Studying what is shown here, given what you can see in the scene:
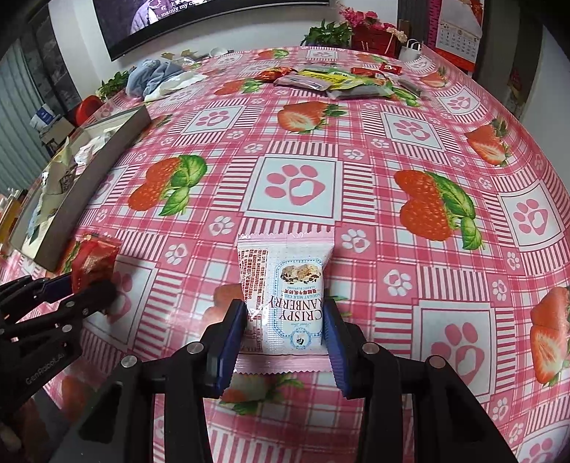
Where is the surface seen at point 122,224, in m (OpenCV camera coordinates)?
(-0.157, -0.010, 0.179)

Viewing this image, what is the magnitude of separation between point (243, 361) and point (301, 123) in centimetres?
23.5

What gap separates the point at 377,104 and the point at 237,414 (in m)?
0.36

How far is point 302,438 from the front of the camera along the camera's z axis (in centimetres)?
8.4

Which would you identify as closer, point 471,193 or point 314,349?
point 314,349

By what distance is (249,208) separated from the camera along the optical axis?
17.2cm

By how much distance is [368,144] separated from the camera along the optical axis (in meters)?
0.21

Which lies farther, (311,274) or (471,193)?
(471,193)

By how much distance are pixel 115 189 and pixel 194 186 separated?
0.399ft

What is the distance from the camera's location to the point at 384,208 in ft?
0.53

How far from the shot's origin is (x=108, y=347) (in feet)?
0.38

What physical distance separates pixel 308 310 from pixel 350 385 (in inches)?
1.94

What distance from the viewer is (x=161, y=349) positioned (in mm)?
116

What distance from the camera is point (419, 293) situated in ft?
0.40

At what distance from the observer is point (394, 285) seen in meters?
0.13

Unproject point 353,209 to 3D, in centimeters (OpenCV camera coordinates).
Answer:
(5.1, -1.7, 16.4)

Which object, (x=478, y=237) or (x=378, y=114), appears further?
(x=378, y=114)
